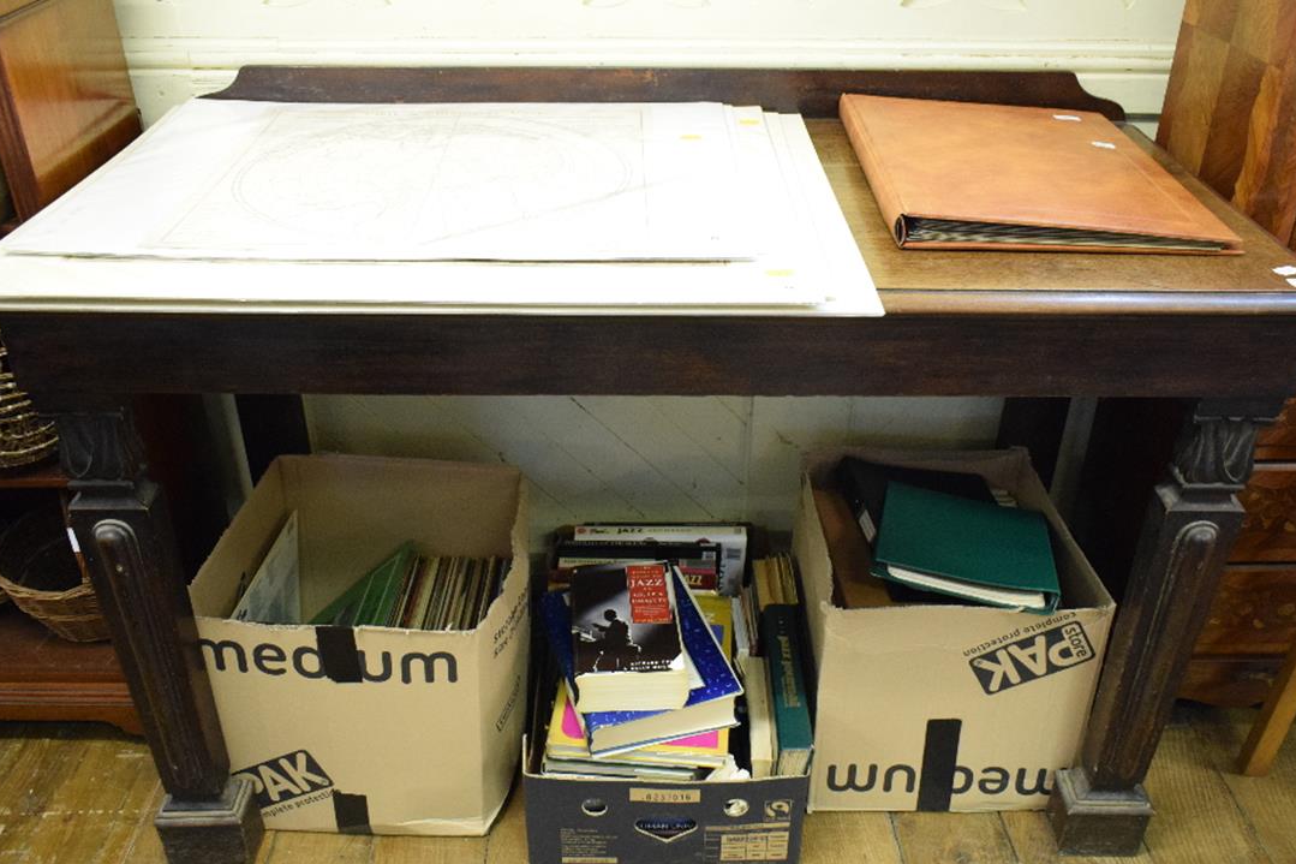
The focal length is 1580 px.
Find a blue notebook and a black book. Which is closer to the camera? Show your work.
Blue notebook: pixel (654, 722), depth ≈ 198.0 cm
Black book: pixel (879, 477), depth ≈ 220.1 cm
Comparison: 198.0 < 220.1
Closer: blue notebook
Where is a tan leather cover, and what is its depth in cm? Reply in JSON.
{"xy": [1020, 178], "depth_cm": 183.6}
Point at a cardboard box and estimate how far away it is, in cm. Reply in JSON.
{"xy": [371, 680], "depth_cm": 195.6}
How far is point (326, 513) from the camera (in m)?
2.27
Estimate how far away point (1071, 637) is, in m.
1.97
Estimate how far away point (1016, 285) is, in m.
1.68
